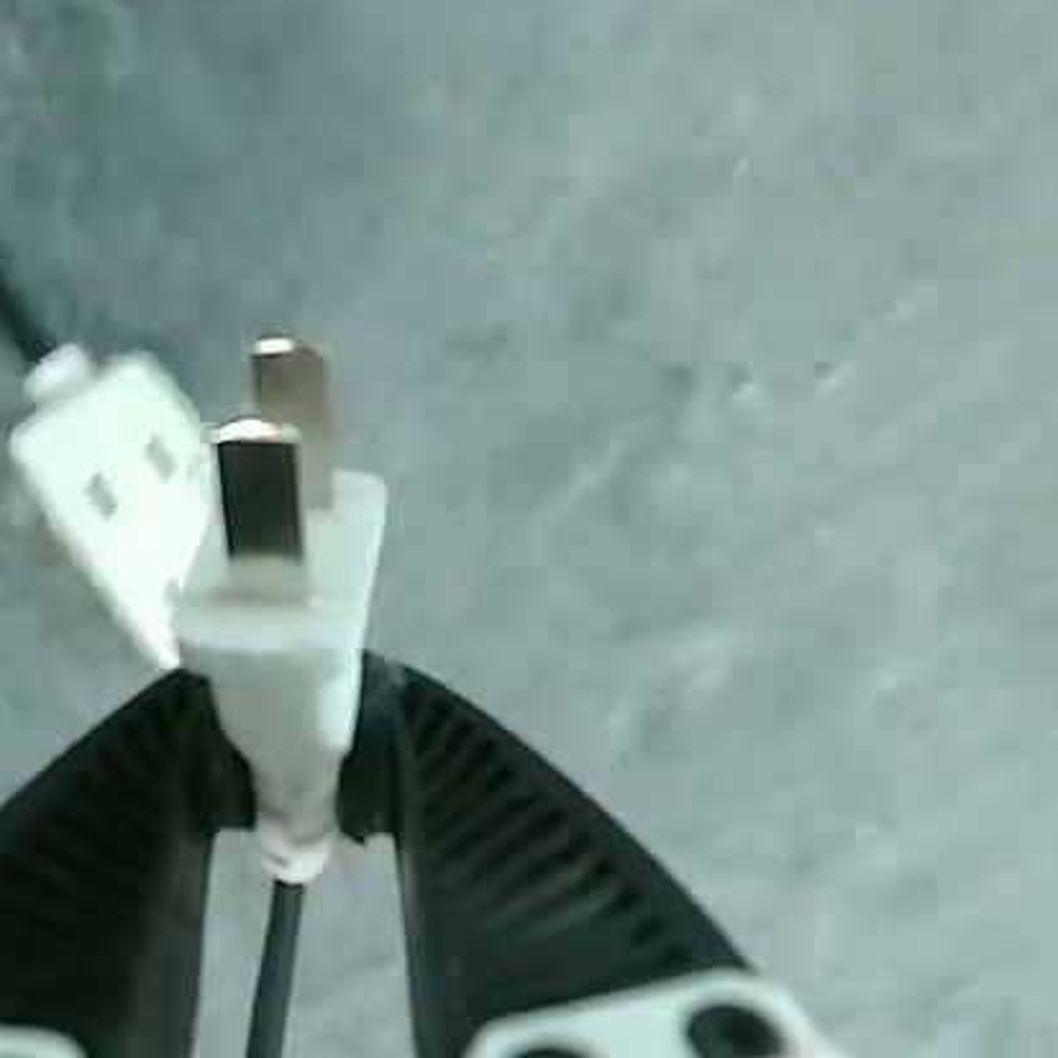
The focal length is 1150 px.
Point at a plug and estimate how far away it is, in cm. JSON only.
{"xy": [280, 582], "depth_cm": 10.1}
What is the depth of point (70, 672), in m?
0.210
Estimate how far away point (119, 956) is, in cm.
8.4
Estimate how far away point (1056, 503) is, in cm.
26.5
